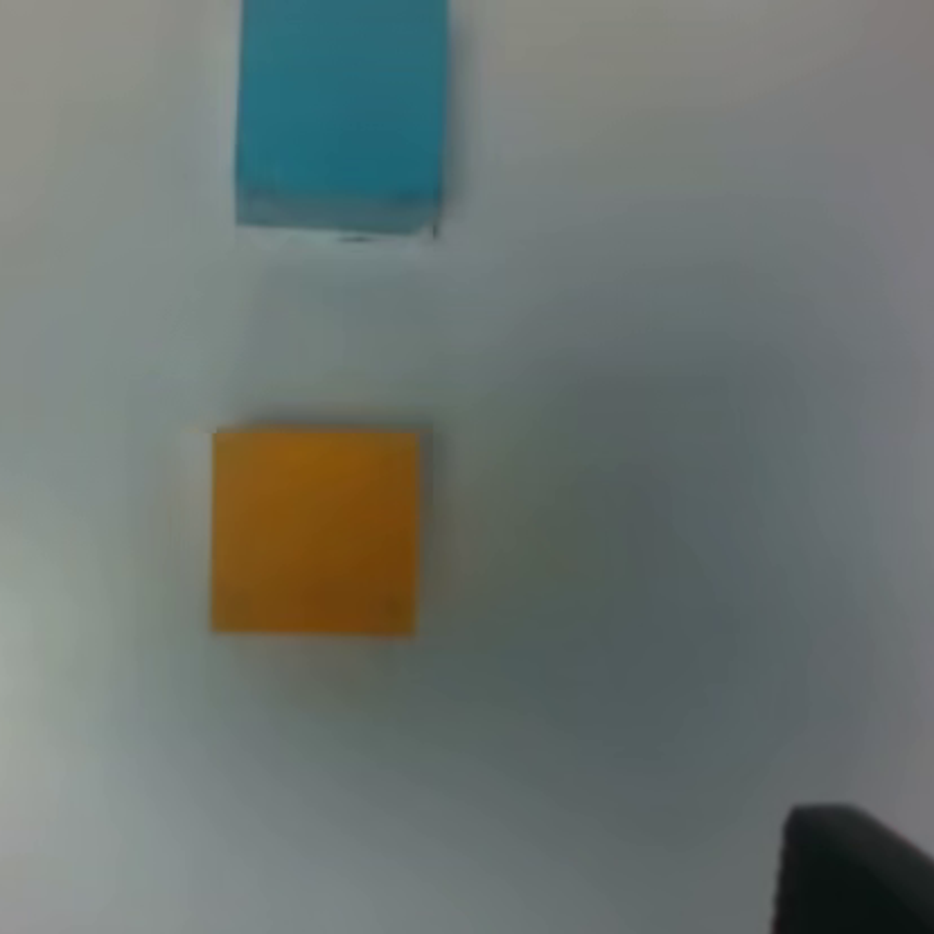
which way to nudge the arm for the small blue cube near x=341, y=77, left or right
right
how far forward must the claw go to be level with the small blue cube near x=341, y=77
18.2 centimetres
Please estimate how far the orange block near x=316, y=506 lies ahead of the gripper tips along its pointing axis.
14.8 centimetres
